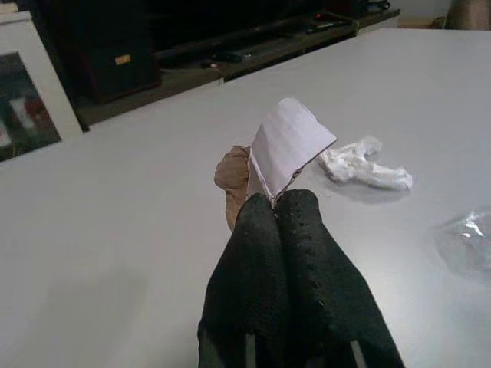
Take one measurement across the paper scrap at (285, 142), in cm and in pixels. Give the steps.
True span ≈ 3.6 cm
Edges: (248, 180), (313, 115)
Span in the image = √((313 − 248)² + (180 − 115)²) = 92 px
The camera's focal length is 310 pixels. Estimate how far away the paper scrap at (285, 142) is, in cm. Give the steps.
Distance from the camera = focal length × true span / span in the image = 310 × 3.6 / 92 = 12.1 cm
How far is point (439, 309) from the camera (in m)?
0.203
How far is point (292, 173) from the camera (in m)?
0.102
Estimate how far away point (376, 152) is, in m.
0.367
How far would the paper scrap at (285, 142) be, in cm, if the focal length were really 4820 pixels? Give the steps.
Distance from the camera = focal length × true span / span in the image = 4820 × 3.6 / 92 = 188.6 cm
